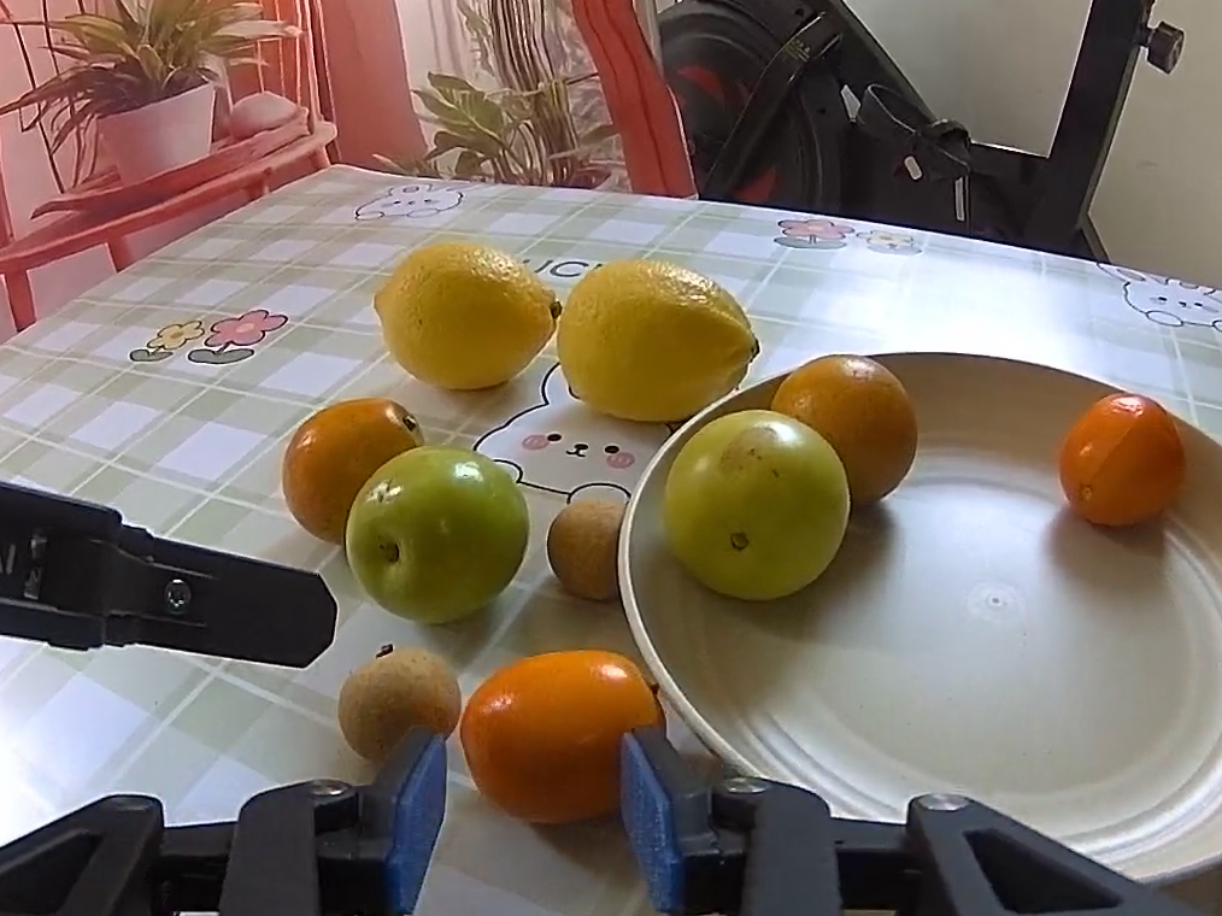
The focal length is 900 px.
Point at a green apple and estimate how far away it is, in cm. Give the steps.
Position in the image: (440, 532)
Edge pixels: (376, 601), (500, 466)
Span in pixels = √((500 − 376)² + (601 − 466)²) = 183 px
Actual span ≈ 4.5 cm
Depth = focal length × actual span ÷ span in pixels = 900 × 4.5 ÷ 183 = 22.1 cm
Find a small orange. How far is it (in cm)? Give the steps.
Position in the image: (546, 722)
Edge pixels: (466, 755), (663, 718)
Span in pixels = √((663 − 466)² + (755 − 718)²) = 200 px
Actual span ≈ 3.5 cm
Depth = focal length × actual span ÷ span in pixels = 900 × 3.5 ÷ 200 = 15.8 cm
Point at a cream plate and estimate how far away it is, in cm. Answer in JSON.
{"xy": [1143, 690], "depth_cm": 17.5}
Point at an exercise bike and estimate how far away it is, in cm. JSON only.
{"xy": [794, 107], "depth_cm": 105.8}
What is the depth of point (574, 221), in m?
0.475
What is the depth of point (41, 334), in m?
0.460
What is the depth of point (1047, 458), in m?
0.244
